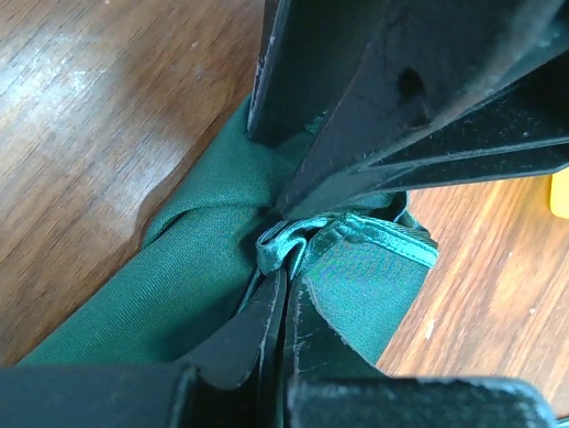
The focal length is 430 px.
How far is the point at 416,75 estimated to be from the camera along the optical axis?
5.8 cm

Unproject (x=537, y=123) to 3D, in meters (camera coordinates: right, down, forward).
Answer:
(0.051, -0.018, 0.083)

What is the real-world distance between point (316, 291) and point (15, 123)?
104mm

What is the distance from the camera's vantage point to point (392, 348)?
193mm

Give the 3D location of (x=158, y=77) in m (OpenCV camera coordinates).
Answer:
(-0.037, -0.041, 0.129)

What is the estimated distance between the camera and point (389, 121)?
0.224 ft

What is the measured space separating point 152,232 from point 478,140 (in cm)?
9.3

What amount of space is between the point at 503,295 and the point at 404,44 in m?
0.214

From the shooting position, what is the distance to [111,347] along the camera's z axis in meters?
0.125

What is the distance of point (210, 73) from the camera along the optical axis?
5.37 inches

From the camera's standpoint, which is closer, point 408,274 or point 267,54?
point 267,54

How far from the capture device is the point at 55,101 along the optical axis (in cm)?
11.8

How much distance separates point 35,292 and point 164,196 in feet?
0.143

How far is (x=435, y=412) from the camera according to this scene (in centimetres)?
3.1

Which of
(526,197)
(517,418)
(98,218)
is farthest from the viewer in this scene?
(526,197)

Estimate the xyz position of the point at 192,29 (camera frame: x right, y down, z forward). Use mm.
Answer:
(-28, -56, 132)

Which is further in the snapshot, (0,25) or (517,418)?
(0,25)

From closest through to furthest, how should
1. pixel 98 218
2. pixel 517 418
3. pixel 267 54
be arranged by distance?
pixel 517 418
pixel 267 54
pixel 98 218

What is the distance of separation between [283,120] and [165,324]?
71mm

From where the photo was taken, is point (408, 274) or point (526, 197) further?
point (526, 197)

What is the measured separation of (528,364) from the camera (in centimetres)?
25.3

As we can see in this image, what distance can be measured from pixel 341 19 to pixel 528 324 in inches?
9.03

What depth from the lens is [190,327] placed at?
0.135m
